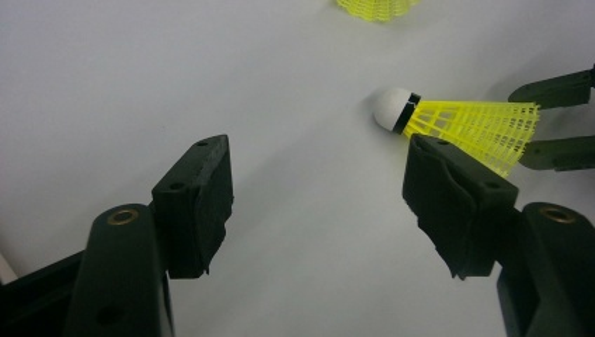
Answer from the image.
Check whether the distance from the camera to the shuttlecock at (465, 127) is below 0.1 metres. no
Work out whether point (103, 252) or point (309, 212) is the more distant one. point (309, 212)
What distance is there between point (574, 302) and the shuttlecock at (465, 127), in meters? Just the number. 0.134
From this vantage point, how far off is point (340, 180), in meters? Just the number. 0.193
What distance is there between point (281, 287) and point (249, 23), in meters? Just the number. 0.173
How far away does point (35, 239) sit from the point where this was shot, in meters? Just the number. 0.162
